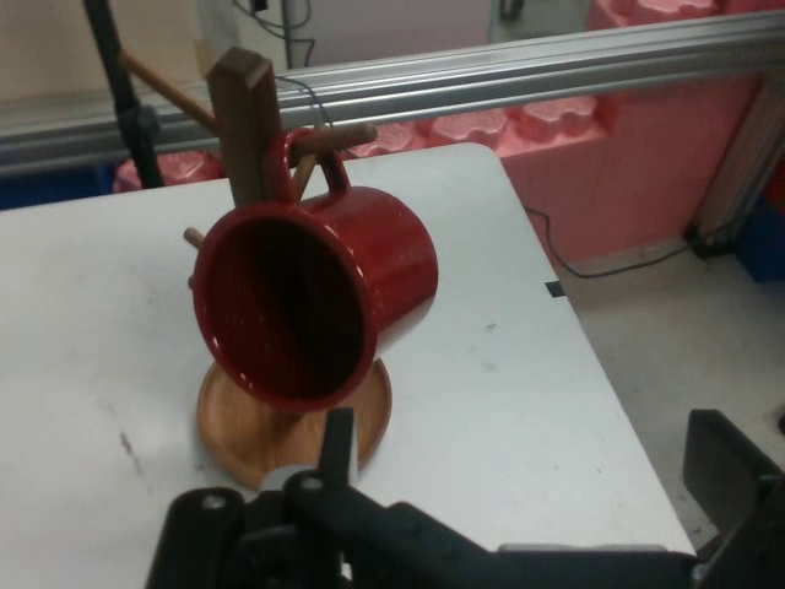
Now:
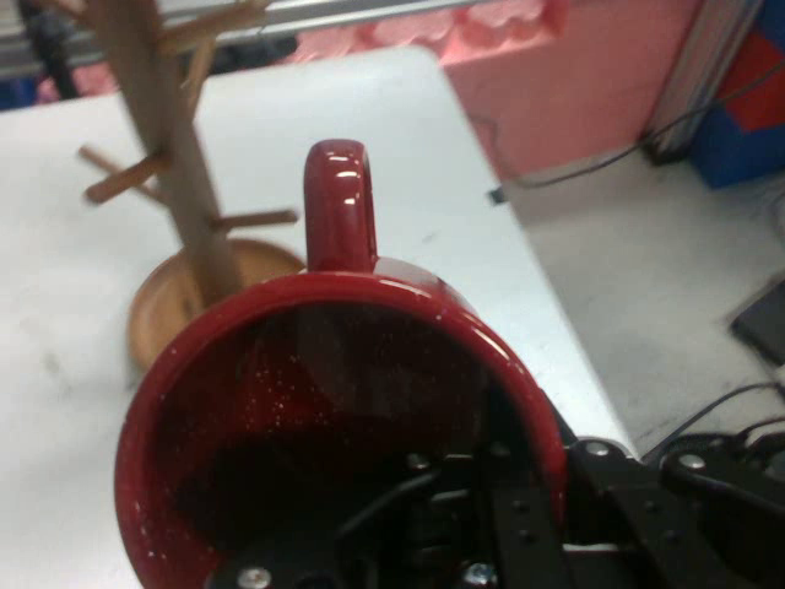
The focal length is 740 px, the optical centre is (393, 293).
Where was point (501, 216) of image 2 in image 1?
[559, 308]
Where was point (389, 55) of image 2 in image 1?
[453, 152]
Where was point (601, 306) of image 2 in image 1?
[649, 397]
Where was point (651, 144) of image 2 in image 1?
[698, 237]
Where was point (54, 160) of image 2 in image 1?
[140, 240]
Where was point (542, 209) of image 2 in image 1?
[589, 297]
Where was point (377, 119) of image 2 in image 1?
[440, 211]
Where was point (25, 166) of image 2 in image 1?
[112, 245]
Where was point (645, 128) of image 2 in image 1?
[692, 222]
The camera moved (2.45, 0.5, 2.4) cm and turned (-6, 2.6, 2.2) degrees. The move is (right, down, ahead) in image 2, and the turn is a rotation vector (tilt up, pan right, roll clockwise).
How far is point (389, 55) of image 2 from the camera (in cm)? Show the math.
In image 1: (453, 152)
Lens distortion: small
Without the rotation = (453, 152) rotated by (6, -2.6, -2.2) degrees = (413, 69)
Shift in x = 413 - 389 = 24 px
Pixels from centre = 413 - 393 = 20 px
Depth = (focal length * move right - pixels from centre * move ahead) / shift = (740 * 2.45 - 20 * 2.4) / 24 = (1813 - 48) / 24 = 1765 / 24 = 73.5 cm
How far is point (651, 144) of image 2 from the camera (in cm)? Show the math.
In image 1: (698, 237)
Lens distortion: small
Without the rotation = (698, 237) rotated by (6, -2.6, -2.2) degrees = (660, 149)
Shift in x = 660 - 651 = 9 px, too small to triangulate
Depth ~ 148.3 cm
